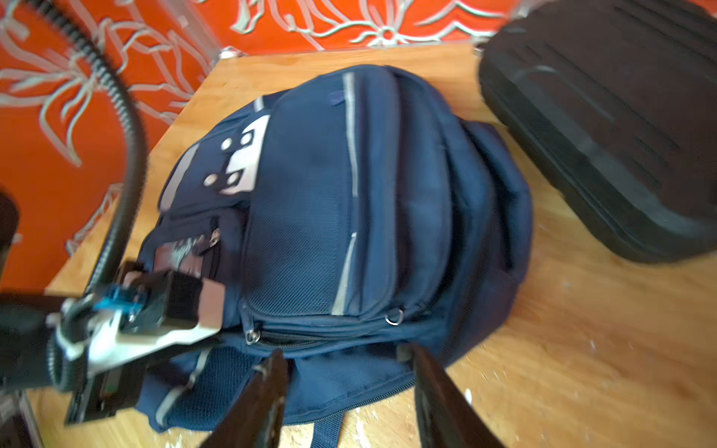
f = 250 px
Sideways direction for the black case at (598, 73) to reach alignment with the gripper, in image terms: left.
For the black case at (598, 73) to get to the backpack at (357, 201), it must be dragged across the image to the left.
The way the backpack at (357, 201) must go, vertically in the frame, to land at the black case at (598, 73) is up.
